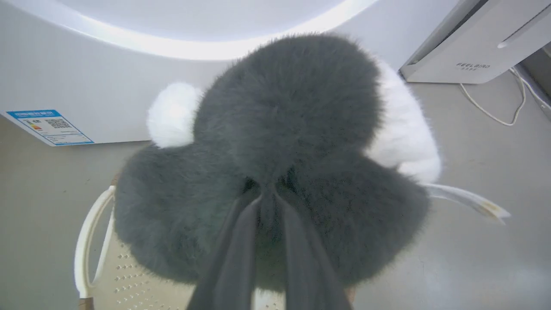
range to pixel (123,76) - 10.7 inches
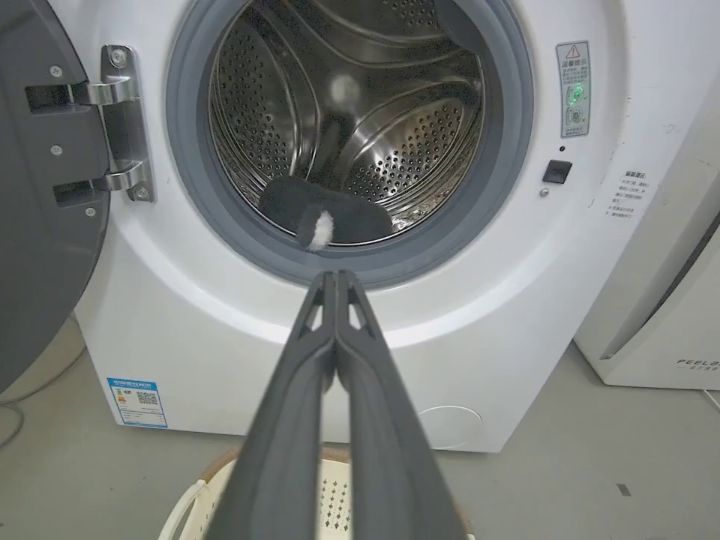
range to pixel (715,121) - 22.7 inches
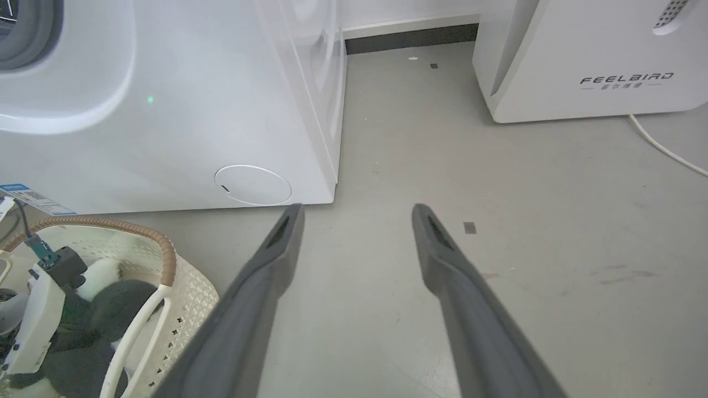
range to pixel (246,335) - 2.5 inches
